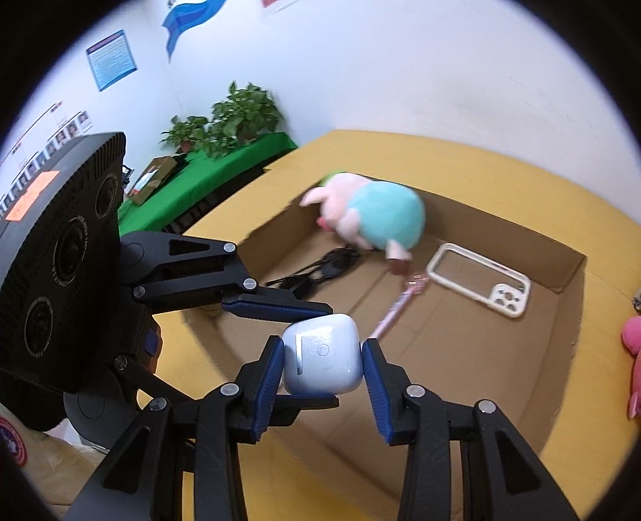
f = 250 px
From the lens, the spot at pixel <152, 376> is about 8.3 cm away.
For the spot at pixel <204, 246> versus the spot at pixel <381, 102>, closer to the camera is the spot at pixel <204, 246>.
The estimated depth of the spot at pixel <240, 419> from the camera is 6.6 cm.
distance from the spot at pixel <240, 419> to the spot at pixel <507, 337> is roughly 30.2 cm
Comparing the spot at pixel <224, 81> and the spot at pixel <507, 337>, the smaller distance from the camera belongs to the spot at pixel <507, 337>.
